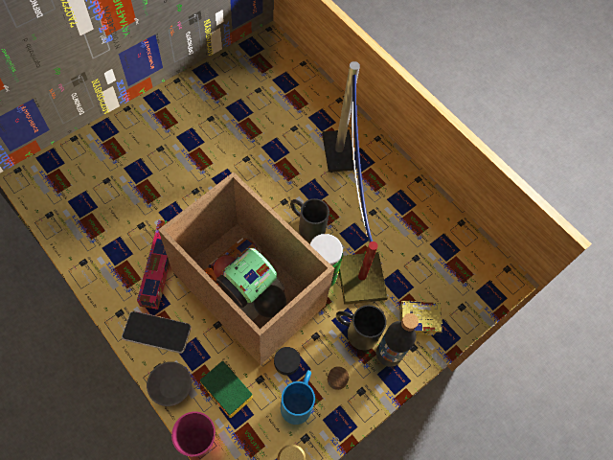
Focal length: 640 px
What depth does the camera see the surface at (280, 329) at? 1.27 metres
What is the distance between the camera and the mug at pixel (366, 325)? 1.43 metres
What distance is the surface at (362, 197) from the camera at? 1.38 metres
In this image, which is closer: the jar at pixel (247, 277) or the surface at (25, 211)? The jar at pixel (247, 277)
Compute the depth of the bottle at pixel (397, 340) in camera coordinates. 1.26 metres
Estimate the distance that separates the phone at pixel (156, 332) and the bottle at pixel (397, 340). 0.53 metres
